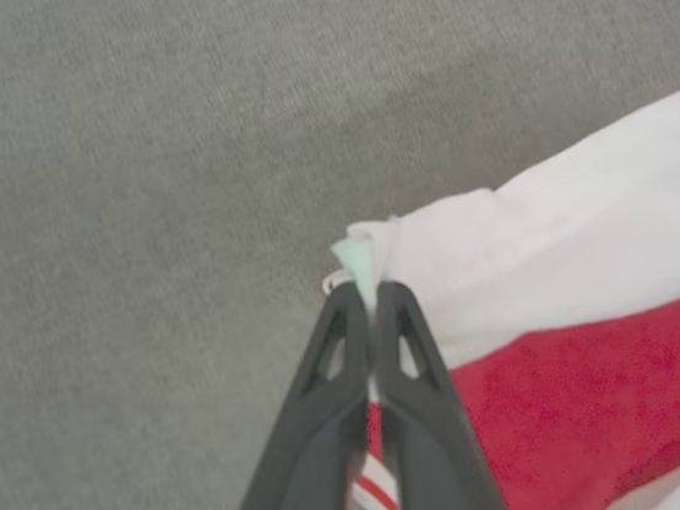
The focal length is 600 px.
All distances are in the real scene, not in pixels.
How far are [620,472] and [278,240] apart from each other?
164 mm

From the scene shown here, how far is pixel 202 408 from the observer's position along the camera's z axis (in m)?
0.24

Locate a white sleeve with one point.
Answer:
(629, 204)

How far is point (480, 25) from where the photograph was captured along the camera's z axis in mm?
253

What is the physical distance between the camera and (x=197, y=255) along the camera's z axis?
0.796 ft

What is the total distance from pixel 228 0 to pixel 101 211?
4.13 inches

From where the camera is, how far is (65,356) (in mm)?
241

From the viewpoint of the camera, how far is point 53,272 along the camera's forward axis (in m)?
0.24

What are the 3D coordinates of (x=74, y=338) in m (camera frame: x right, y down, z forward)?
(-0.101, 0.032, 0.241)

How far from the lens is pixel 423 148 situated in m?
0.24

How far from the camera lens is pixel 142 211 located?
0.24 m

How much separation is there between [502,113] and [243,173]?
4.37 inches

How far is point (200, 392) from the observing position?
0.24m

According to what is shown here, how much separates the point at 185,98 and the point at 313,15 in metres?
0.07

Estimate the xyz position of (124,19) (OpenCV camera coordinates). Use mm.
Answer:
(-93, -102, 258)
